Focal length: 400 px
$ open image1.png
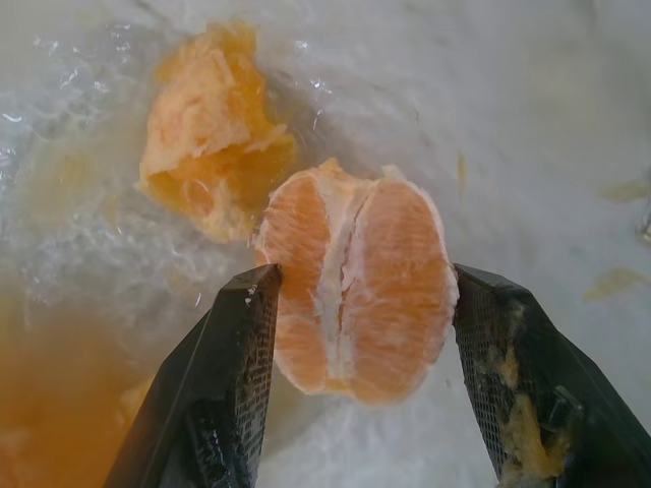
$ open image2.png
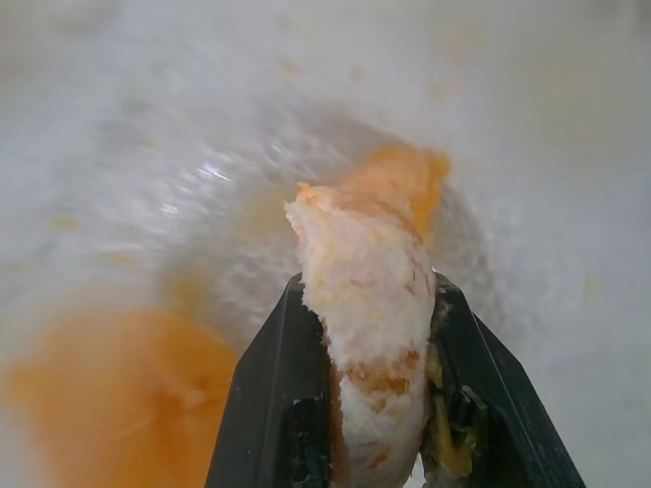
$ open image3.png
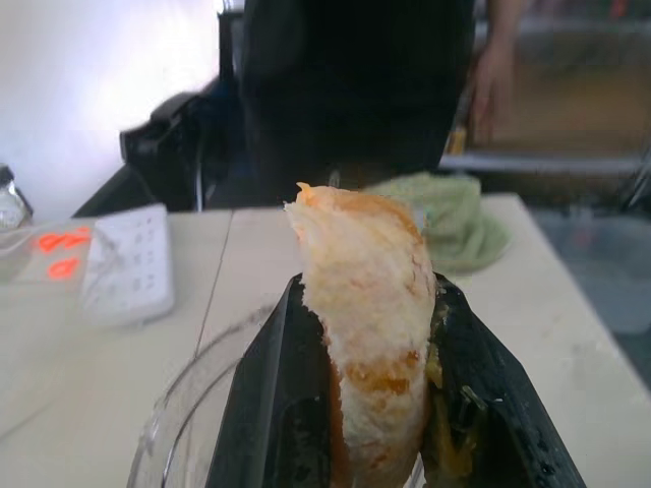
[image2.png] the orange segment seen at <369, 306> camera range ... 0.064 m
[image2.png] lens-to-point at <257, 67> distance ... 0.141 m
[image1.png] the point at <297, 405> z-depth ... 0.114 m
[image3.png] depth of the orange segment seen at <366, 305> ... 0.061 m
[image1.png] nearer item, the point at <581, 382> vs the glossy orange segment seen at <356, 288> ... The point at <581, 382>
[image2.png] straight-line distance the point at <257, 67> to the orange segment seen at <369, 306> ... 0.110 m
